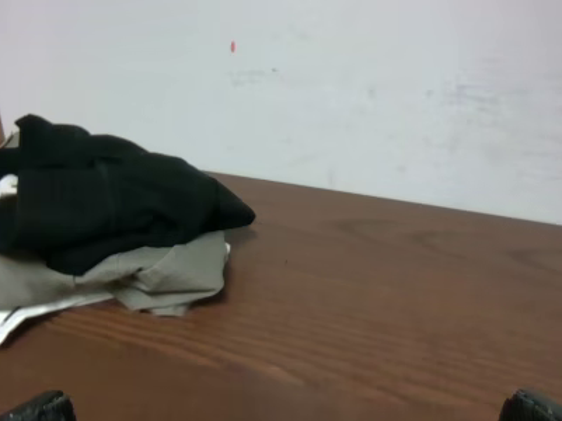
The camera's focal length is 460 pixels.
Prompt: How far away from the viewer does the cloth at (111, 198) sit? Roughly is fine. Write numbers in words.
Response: Thirty-four centimetres

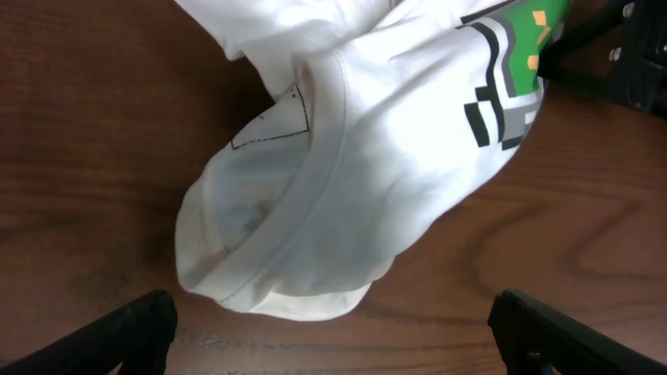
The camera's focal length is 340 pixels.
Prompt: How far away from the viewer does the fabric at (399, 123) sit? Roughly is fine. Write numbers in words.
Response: Seventeen centimetres

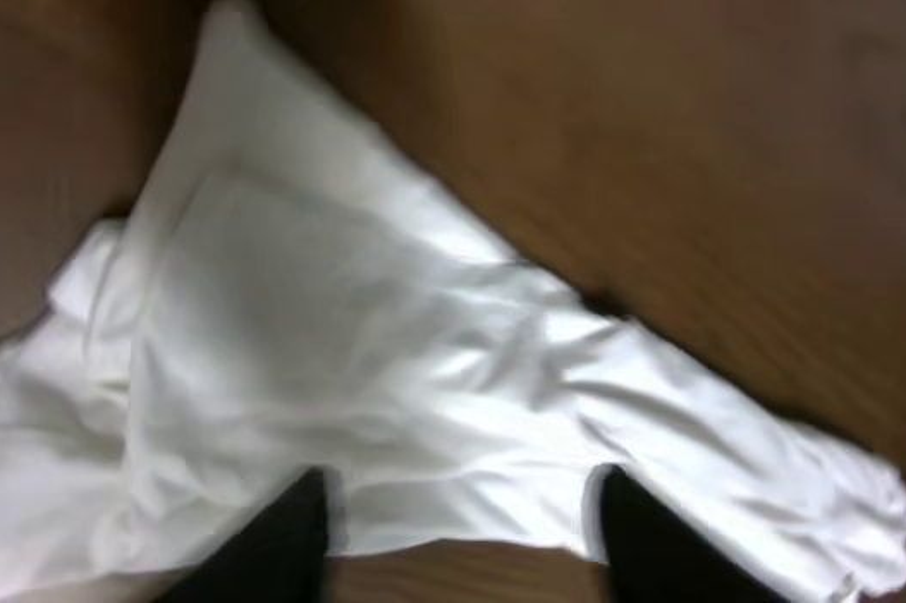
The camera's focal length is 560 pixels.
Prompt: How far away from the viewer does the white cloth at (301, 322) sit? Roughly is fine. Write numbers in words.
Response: Twenty-two centimetres

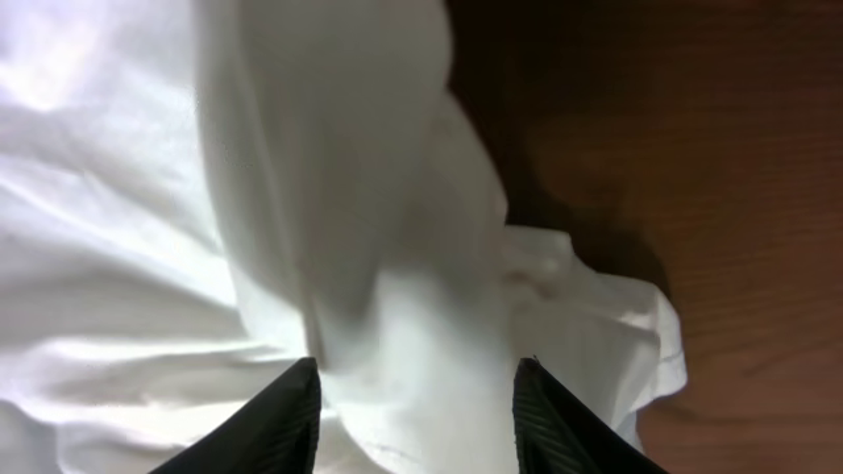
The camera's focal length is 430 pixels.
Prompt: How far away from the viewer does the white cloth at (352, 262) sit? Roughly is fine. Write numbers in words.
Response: Twelve centimetres

